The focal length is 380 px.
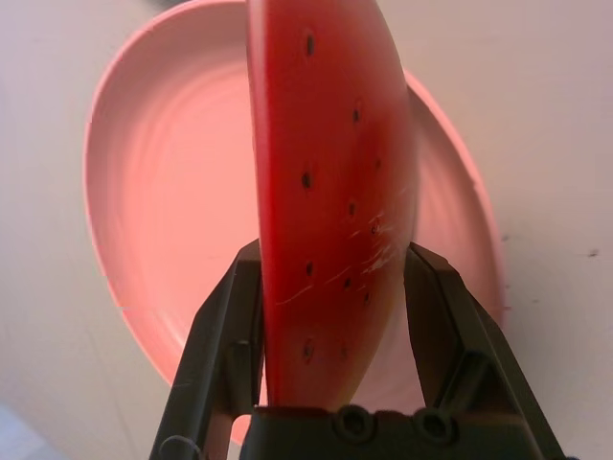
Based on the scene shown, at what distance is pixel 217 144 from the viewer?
0.160 metres

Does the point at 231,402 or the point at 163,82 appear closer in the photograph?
the point at 231,402

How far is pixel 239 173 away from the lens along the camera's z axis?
0.158 metres

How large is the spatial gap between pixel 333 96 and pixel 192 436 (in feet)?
0.222

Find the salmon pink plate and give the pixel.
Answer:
(162, 191)

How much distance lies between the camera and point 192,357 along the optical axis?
0.253ft

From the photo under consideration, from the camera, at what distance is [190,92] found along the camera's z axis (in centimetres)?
15.9

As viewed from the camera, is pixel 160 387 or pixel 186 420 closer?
pixel 186 420

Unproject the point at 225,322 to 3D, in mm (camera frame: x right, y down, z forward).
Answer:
(-18, 20, 82)

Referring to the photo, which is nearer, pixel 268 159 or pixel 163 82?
pixel 268 159

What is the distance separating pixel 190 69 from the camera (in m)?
0.153

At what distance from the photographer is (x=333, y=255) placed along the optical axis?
8.8cm

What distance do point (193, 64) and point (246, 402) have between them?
0.423ft

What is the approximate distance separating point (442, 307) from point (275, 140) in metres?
0.057

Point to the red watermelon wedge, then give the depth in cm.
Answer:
(331,172), 8.0 cm

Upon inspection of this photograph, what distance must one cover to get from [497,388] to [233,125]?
0.127 meters

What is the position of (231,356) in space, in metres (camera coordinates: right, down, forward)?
(-0.016, 0.026, 0.078)

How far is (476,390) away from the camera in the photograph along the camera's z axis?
8.0 cm

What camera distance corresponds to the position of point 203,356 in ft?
0.253
